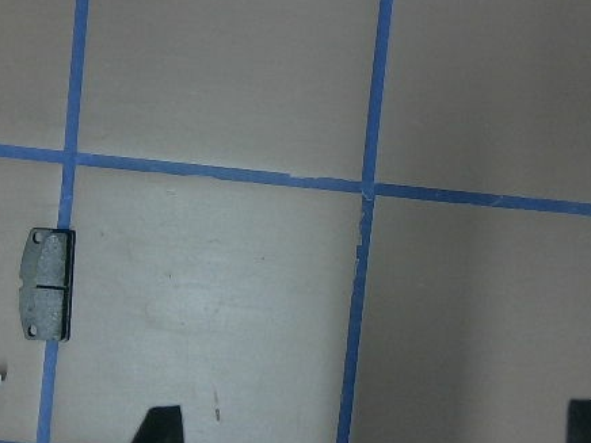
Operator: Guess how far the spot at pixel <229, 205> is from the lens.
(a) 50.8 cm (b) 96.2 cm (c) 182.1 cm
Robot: a
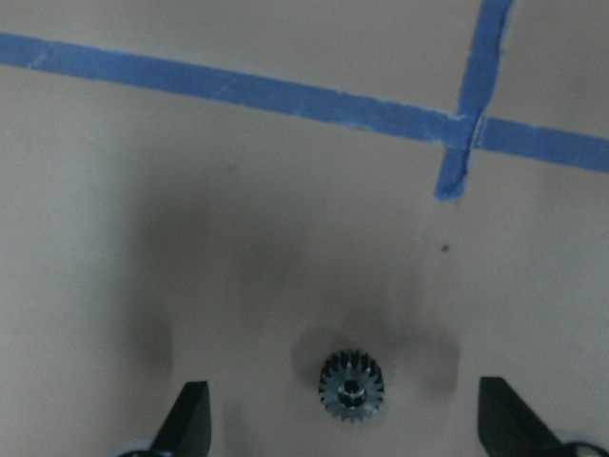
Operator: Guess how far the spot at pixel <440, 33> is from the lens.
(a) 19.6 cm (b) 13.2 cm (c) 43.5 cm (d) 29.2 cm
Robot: b
